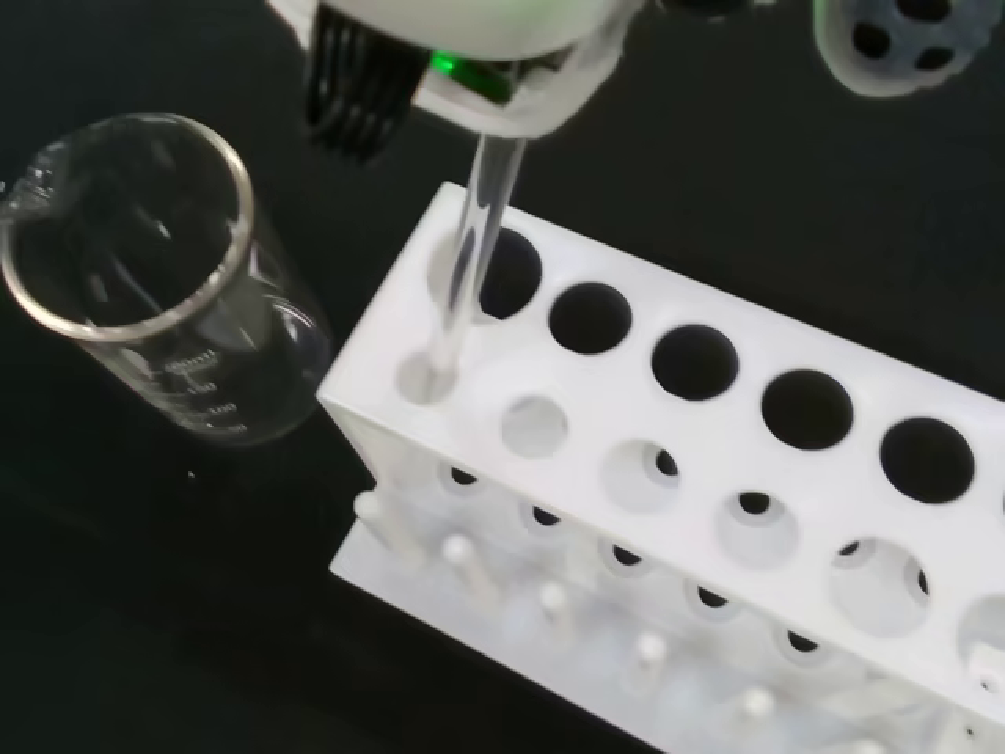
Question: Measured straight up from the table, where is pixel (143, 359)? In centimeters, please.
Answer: 7.9 cm

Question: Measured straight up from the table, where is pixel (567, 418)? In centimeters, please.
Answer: 8.3 cm

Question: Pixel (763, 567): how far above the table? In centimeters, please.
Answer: 8.1 cm

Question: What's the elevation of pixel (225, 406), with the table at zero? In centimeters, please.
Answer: 3.8 cm

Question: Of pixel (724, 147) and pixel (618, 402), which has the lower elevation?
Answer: pixel (724, 147)

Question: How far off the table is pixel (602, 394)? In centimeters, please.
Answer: 8.5 cm

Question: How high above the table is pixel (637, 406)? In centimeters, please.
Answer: 8.5 cm

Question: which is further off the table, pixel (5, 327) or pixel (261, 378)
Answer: pixel (261, 378)

